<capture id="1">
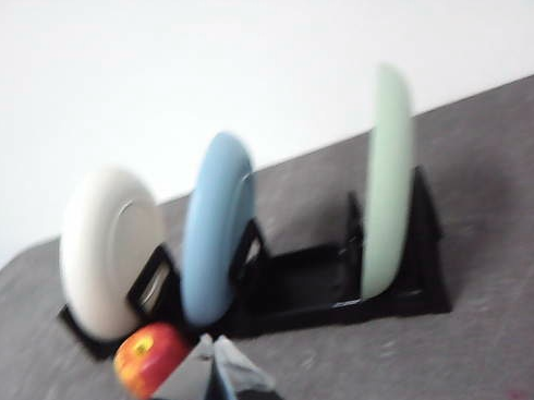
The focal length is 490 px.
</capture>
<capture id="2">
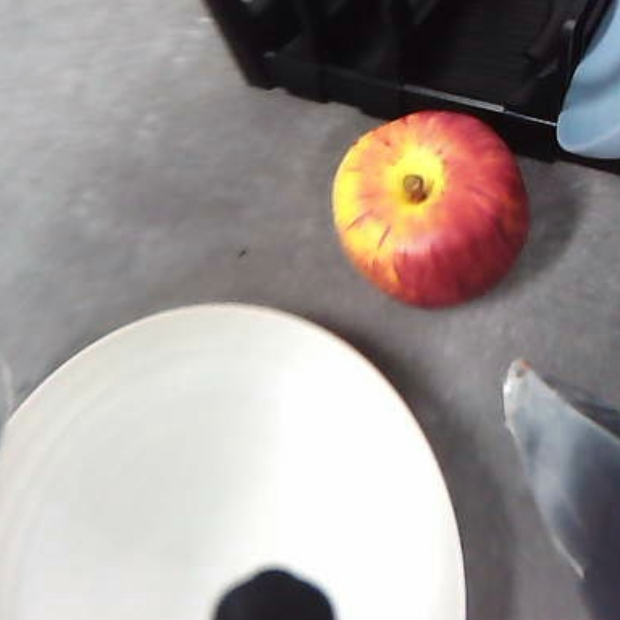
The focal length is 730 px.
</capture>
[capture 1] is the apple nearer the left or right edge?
left
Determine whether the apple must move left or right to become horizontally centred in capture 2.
left
